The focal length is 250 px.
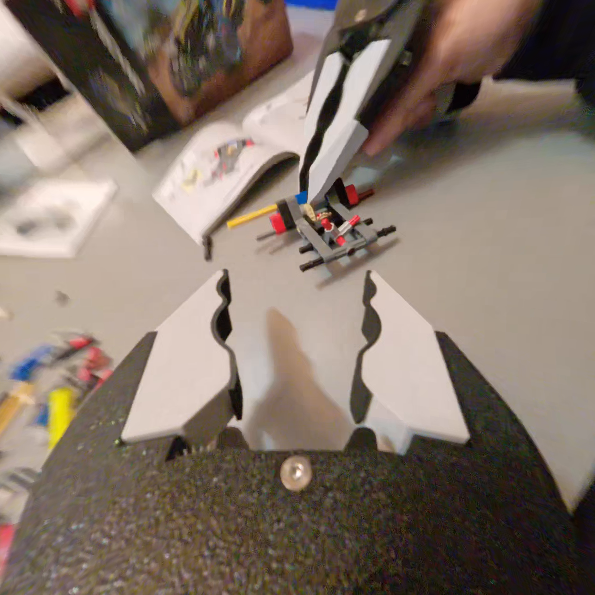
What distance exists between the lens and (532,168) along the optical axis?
0.614ft

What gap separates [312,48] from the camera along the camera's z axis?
1.129 feet

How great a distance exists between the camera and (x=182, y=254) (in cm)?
22.7

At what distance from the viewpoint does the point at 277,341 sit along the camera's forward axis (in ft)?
0.564

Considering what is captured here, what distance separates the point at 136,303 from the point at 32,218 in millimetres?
218

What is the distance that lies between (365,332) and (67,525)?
0.328 feet

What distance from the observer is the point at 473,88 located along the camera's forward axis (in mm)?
198

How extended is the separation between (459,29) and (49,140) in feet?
1.768

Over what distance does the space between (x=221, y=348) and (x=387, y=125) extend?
0.598 feet

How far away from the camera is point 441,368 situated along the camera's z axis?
0.251ft

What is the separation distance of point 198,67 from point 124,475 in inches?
15.38

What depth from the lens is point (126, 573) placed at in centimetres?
3.8

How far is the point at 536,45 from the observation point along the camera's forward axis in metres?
0.156

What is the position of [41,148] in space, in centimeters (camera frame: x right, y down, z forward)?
(-38.2, -22.2, 38.4)

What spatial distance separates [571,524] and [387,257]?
0.501ft

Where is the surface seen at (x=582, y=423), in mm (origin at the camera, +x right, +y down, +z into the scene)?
(136, 61, 121)

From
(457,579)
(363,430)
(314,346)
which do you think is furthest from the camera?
(314,346)

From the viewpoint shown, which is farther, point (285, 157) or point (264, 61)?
point (264, 61)

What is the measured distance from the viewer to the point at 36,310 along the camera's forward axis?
0.234 metres

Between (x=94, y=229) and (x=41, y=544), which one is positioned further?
(x=94, y=229)

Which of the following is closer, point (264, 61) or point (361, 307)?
point (361, 307)

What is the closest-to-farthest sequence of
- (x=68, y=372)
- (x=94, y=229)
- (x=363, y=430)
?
(x=363, y=430) < (x=68, y=372) < (x=94, y=229)

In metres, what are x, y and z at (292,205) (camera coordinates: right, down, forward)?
(-0.003, -0.069, 0.192)
